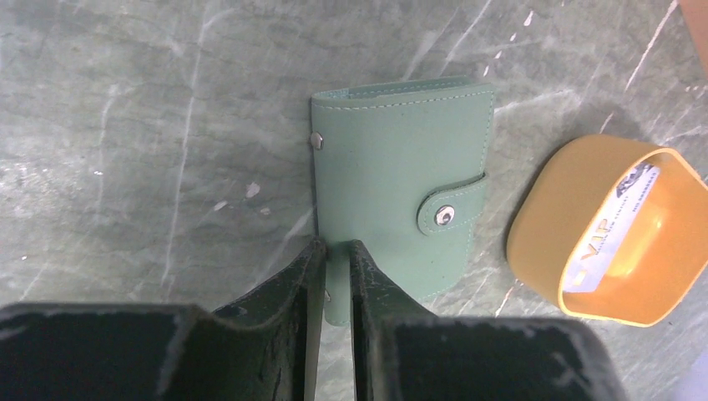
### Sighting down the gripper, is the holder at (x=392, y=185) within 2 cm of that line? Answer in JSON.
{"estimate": false}

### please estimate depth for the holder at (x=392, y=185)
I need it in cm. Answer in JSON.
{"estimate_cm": 13.8}

